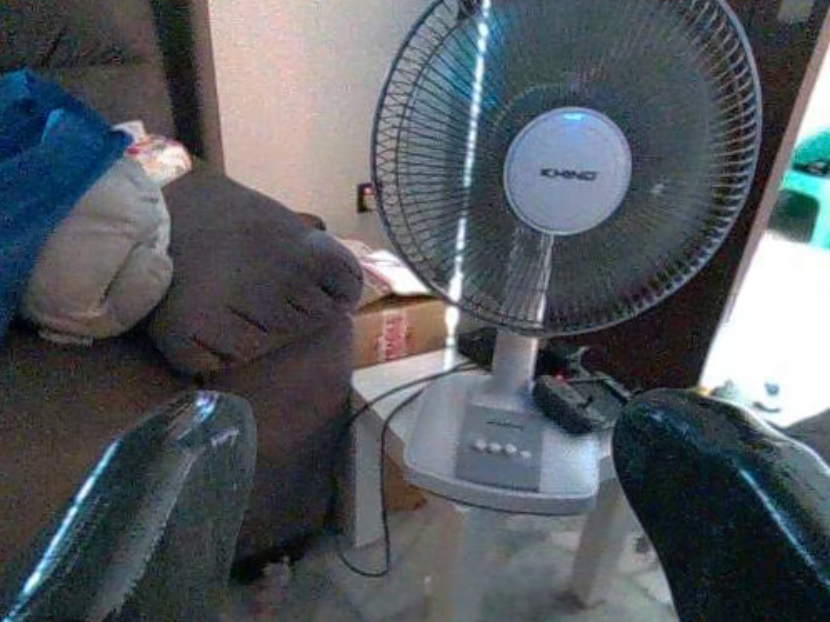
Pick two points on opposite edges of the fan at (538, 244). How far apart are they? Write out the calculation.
Physical size ≈ 30.6 cm
Edge pixels: (394, 244), (719, 244)
Size in pixels = 719 - 394 = 325 px
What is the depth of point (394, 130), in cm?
62.1
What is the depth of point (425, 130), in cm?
62.5
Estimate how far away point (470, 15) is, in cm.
58.3
